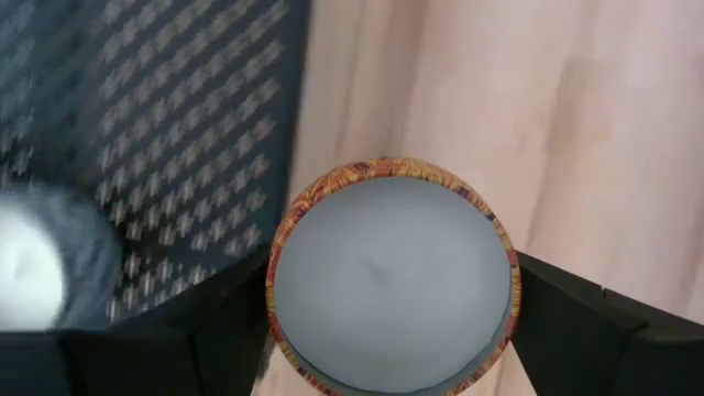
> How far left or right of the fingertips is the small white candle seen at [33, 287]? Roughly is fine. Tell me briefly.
132 mm left or so.
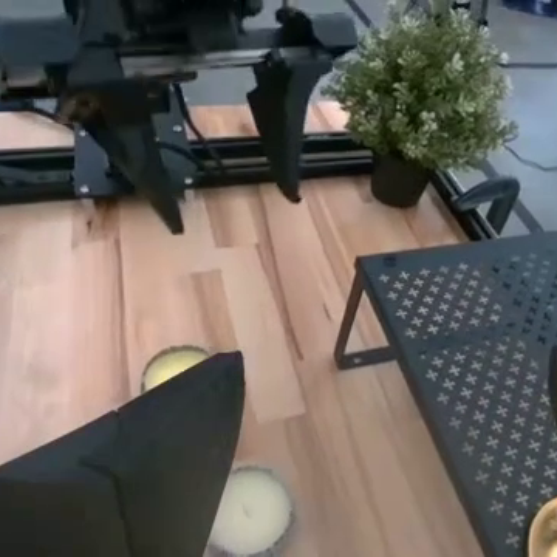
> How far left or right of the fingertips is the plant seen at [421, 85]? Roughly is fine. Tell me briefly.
55 mm right or so.
